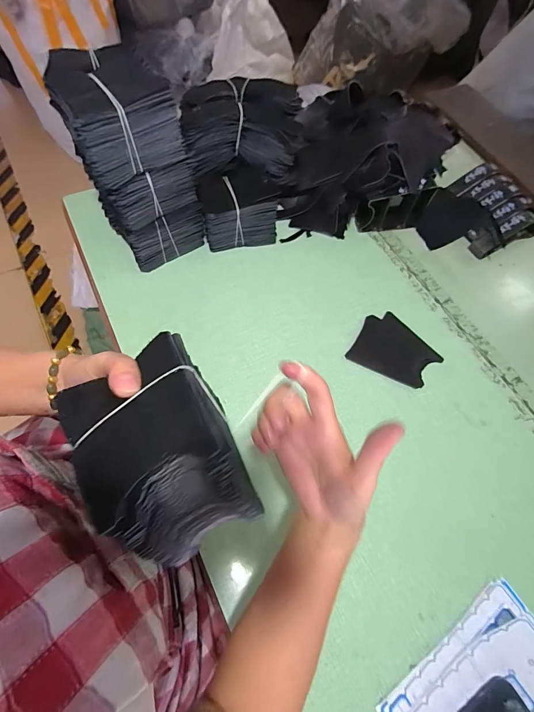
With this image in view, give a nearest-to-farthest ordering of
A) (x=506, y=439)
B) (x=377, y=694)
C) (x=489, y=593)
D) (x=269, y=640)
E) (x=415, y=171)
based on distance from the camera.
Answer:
(x=269, y=640), (x=377, y=694), (x=489, y=593), (x=506, y=439), (x=415, y=171)

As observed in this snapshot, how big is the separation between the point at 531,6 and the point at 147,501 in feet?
6.012

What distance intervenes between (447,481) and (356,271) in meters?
0.372

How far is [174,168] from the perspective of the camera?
0.494 meters

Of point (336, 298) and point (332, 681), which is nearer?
point (332, 681)

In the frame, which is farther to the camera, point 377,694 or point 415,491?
point 415,491

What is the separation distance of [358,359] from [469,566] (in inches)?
12.09

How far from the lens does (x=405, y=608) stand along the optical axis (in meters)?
0.414

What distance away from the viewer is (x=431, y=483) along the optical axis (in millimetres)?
479

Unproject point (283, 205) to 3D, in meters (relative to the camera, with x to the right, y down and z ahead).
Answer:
(0.034, -0.299, 0.687)

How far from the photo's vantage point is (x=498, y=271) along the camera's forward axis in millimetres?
661

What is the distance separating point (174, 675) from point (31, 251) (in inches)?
66.55

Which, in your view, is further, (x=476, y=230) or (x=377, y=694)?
(x=476, y=230)

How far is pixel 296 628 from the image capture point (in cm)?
28.8

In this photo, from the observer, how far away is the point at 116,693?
6.86 inches

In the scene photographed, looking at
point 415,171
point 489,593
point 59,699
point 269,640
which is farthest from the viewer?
point 415,171

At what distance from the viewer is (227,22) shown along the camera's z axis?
1651mm

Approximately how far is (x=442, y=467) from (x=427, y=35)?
2.174m

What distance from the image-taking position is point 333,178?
63.5 centimetres

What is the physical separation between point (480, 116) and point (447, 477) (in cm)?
86.2

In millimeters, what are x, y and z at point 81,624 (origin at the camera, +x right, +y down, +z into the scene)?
(-100, 146, 189)

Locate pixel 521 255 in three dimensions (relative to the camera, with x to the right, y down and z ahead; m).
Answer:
(0.499, -0.197, 0.682)

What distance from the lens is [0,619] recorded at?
17.0 cm
